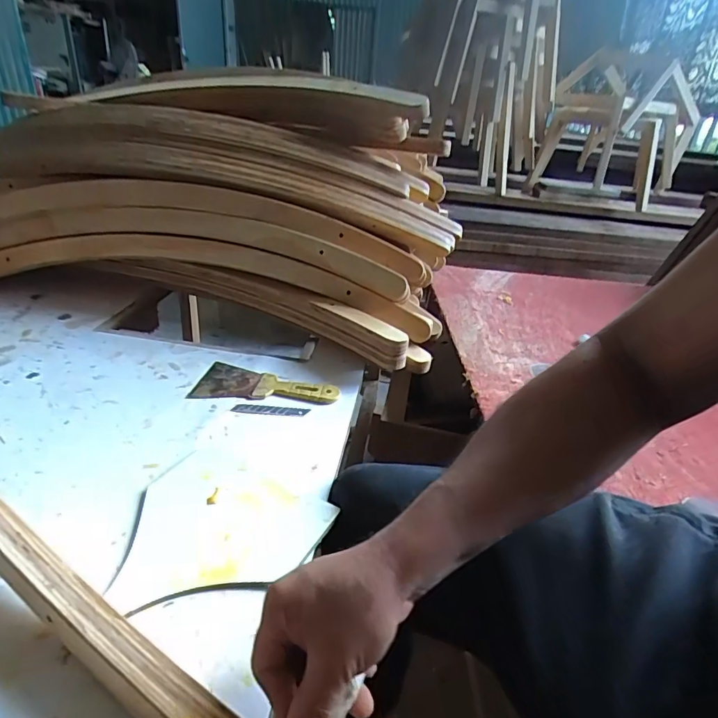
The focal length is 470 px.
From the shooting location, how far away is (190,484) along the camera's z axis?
48.6 centimetres

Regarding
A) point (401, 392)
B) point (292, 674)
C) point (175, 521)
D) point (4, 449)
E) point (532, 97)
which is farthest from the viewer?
point (532, 97)

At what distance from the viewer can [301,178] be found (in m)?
0.787

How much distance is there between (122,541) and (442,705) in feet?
2.906

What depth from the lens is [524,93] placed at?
83.78 inches

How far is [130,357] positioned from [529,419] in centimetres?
60.7

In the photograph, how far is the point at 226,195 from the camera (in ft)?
2.568

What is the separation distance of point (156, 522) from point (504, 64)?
2.358 m

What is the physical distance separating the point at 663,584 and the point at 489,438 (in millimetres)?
173

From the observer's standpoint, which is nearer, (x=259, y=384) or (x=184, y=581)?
(x=184, y=581)

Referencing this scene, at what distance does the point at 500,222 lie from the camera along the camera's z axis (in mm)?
2248

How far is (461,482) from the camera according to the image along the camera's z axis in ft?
1.030

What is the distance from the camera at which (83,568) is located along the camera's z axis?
408mm

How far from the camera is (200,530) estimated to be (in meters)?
0.442

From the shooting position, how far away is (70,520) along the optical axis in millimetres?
447

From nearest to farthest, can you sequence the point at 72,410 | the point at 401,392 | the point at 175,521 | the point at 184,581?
the point at 184,581, the point at 175,521, the point at 72,410, the point at 401,392

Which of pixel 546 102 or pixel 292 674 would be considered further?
pixel 546 102

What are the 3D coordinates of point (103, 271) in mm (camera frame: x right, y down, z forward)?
(-516, -176, 940)

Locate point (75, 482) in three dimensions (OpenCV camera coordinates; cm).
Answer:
(-29.6, 12.9, 48.6)

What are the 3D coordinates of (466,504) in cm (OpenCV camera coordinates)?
(7.0, 9.4, 30.3)

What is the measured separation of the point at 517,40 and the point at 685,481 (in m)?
2.058

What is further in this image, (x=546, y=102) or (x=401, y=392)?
(x=546, y=102)

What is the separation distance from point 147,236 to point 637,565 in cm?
82.6
